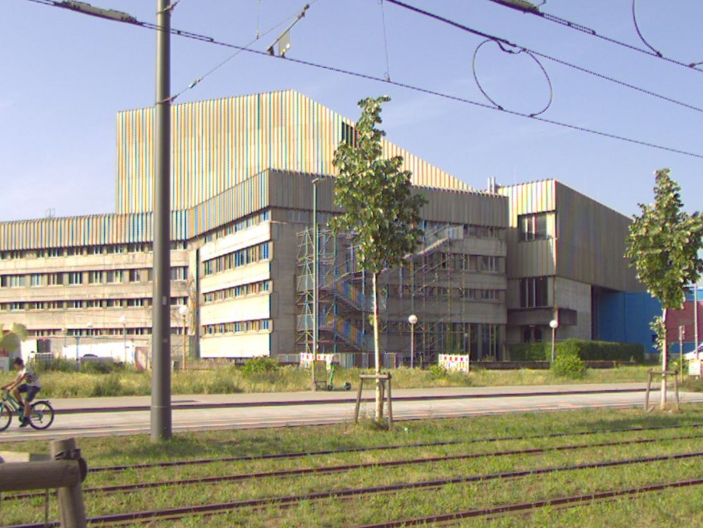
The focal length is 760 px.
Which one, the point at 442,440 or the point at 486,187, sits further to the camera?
the point at 486,187

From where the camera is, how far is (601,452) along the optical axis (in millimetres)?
11721

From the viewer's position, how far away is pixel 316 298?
63.1 metres

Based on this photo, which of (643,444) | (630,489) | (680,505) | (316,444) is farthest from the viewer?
(643,444)

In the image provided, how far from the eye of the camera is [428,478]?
29.4 ft

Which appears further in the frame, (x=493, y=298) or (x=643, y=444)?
(x=493, y=298)

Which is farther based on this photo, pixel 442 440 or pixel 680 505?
pixel 442 440

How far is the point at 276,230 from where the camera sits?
202ft

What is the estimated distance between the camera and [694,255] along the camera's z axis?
2175cm

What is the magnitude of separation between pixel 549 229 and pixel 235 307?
31.0m

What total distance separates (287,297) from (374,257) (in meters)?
46.3

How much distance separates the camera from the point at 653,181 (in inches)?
887

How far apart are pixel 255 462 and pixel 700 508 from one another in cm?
521

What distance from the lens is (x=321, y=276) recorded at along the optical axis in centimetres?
6137

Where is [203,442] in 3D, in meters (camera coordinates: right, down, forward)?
(-2.29, 2.66, 11.58)

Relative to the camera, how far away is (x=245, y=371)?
32895mm

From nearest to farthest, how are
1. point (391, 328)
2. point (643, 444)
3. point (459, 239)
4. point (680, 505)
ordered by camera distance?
point (680, 505) < point (643, 444) < point (391, 328) < point (459, 239)

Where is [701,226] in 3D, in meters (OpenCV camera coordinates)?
(9.01, -0.86, 21.50)

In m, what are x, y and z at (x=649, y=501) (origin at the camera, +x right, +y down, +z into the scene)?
(2.83, 2.20, 7.60)

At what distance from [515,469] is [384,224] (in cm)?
667

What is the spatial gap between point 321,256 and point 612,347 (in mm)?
31592

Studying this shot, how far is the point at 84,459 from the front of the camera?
369 inches

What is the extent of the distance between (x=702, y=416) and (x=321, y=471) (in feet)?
39.1
